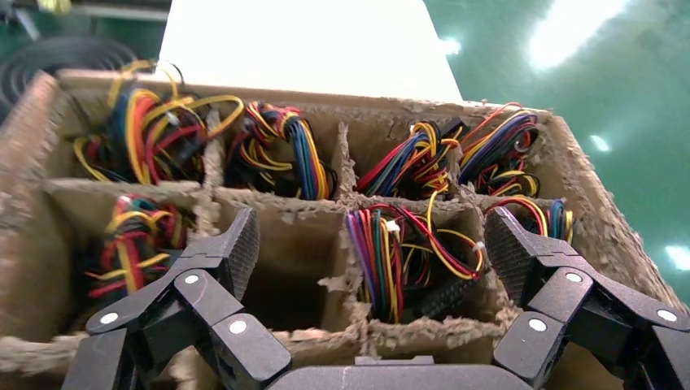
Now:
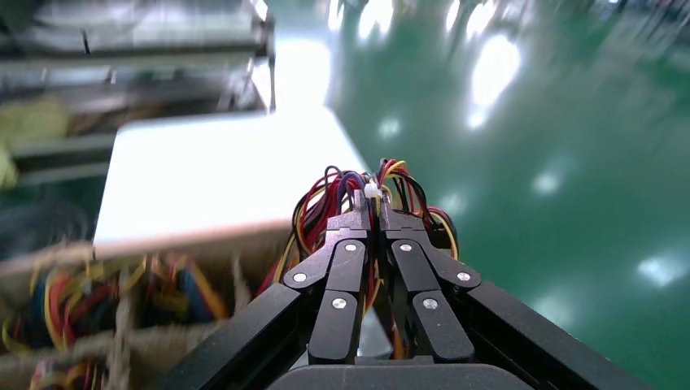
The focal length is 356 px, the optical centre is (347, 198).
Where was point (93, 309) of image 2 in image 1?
[176, 148]
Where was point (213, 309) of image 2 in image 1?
[319, 185]
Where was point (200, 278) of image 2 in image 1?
[309, 138]
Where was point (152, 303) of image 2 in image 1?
[240, 158]
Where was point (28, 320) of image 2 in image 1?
[107, 143]
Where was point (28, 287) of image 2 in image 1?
[107, 100]
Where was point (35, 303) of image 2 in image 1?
[115, 121]
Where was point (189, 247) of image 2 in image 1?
[293, 99]
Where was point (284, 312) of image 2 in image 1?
on the gripper
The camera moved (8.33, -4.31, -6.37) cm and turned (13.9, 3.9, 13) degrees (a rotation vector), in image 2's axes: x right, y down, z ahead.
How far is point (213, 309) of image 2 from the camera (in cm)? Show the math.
In image 1: (319, 185)
Lens distortion: small
Without the rotation = (319, 185) rotated by (-13.9, -3.9, -13) degrees = (301, 282)
Disparity in x = 301 - 213 = 88 px
Pixels from centre = 301 - 347 = -46 px
Depth = (focal length * move right - pixels from centre * move ahead) / disparity = (356 * 8.33 - (-46) * (-6.37)) / 88 = (2965.48 - 293.02) / 88 = 2672.46 / 88 = 30.4 cm
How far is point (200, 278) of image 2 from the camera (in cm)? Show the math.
In image 1: (309, 138)
Lens distortion: small
Without the rotation = (309, 138) rotated by (-13.9, -3.9, -13) degrees = (282, 237)
Disparity in x = 282 - 200 = 82 px
Pixels from centre = 282 - 347 = -65 px
Depth = (focal length * move right - pixels from centre * move ahead) / disparity = (356 * 8.33 - (-65) * (-6.37)) / 82 = (2965.48 - 414.05) / 82 = 2551.43 / 82 = 31.1 cm
